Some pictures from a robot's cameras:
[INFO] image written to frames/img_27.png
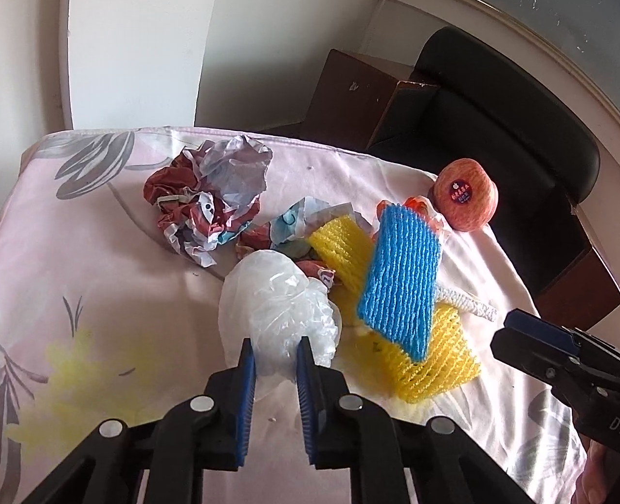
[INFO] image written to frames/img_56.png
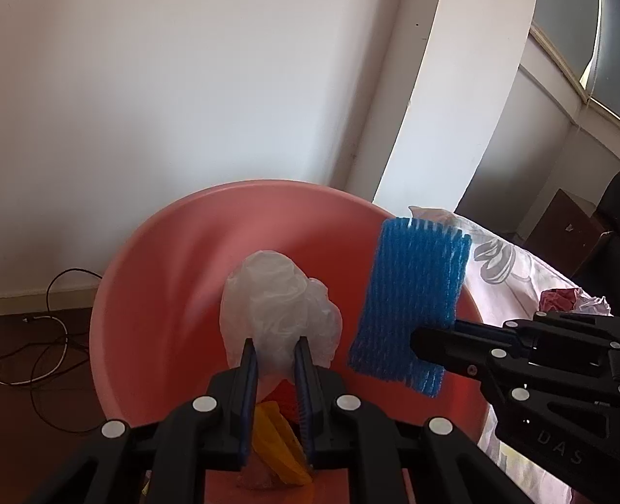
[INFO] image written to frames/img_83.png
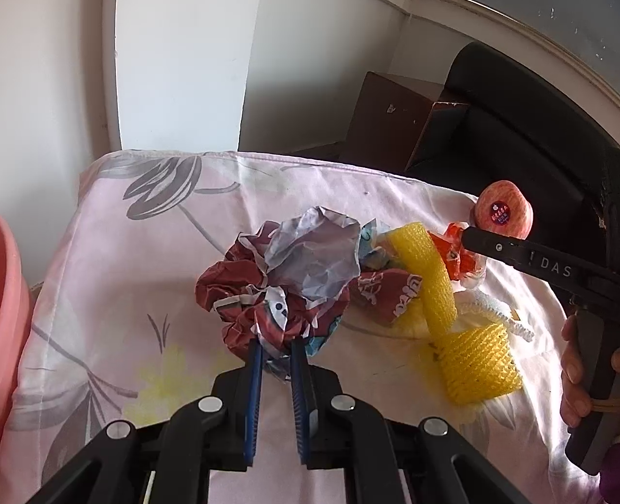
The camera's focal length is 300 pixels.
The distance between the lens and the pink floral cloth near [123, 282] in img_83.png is 0.165 m.
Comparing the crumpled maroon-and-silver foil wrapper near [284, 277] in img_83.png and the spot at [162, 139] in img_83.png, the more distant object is the spot at [162, 139] in img_83.png.
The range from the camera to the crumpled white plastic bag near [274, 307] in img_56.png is 0.114 m.
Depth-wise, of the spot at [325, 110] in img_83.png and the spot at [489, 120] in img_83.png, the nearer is the spot at [489, 120] in img_83.png.
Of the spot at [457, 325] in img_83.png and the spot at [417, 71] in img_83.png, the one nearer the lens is the spot at [457, 325] in img_83.png.
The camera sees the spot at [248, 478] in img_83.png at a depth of 0.112 m.
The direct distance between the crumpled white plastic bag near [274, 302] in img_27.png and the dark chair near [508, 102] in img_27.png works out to 1.116 m.
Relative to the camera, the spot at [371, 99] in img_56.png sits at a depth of 0.533 m.
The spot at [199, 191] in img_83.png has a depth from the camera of 0.242 m.
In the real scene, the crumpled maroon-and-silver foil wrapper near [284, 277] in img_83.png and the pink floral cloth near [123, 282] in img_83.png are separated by 0.113 m, point to point.
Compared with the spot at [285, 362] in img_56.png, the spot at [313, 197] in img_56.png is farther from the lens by 0.118 m.
